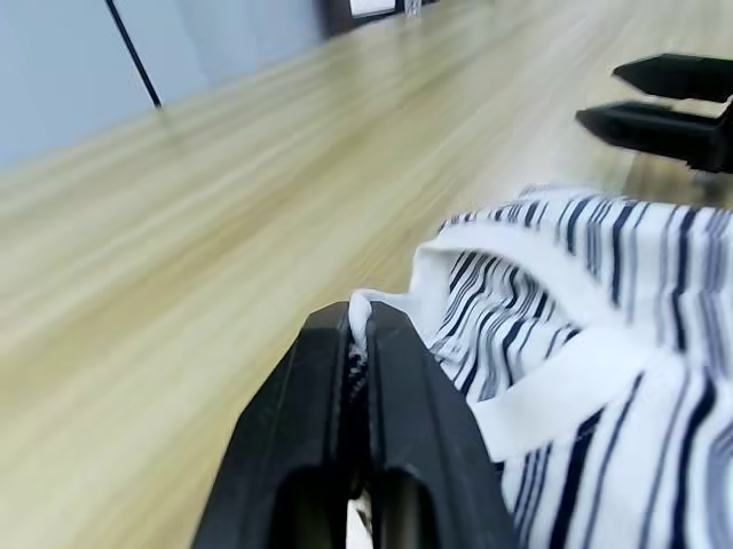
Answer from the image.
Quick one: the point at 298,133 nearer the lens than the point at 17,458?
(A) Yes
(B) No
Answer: (B) No
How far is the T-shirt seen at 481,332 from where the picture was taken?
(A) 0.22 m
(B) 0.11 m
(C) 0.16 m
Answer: (C) 0.16 m
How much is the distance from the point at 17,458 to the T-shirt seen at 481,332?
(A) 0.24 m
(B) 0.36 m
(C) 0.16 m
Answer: (A) 0.24 m
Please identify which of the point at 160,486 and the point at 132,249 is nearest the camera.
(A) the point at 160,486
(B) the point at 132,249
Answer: (A) the point at 160,486
